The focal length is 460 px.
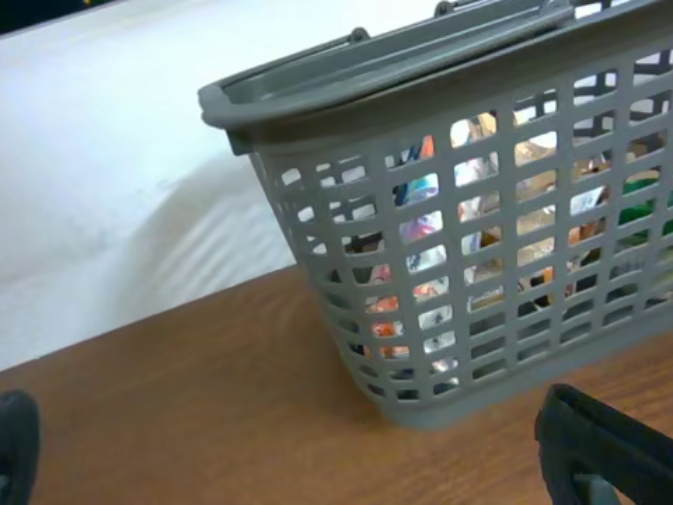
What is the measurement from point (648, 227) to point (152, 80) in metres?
0.511

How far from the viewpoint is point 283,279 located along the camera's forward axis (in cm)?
63.7

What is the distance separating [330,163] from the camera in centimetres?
23.2

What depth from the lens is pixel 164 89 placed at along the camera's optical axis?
532 millimetres

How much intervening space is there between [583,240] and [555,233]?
28 mm

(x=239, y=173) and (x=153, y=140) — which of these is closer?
(x=153, y=140)

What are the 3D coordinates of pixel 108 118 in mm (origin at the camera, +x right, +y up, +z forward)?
(-272, 160, 526)

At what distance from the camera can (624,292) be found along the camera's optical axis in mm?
357

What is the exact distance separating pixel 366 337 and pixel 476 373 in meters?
0.099

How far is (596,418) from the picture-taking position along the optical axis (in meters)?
0.074

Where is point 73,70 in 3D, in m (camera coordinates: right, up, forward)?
(-0.299, 0.206, 0.497)

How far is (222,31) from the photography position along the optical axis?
525 millimetres

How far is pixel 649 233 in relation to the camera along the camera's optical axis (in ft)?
1.051

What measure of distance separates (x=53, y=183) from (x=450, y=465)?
1.742ft

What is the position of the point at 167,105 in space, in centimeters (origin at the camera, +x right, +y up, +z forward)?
(-20.5, 17.8, 54.1)

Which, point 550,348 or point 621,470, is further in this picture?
point 550,348

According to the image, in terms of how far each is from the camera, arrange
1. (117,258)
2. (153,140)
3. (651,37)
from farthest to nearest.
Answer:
(117,258), (153,140), (651,37)

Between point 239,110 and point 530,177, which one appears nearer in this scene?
point 239,110

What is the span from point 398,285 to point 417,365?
74 millimetres

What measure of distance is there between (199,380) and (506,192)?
376 mm

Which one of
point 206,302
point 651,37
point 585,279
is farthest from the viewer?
point 206,302

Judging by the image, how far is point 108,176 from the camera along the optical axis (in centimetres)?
55.1

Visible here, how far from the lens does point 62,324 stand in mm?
608
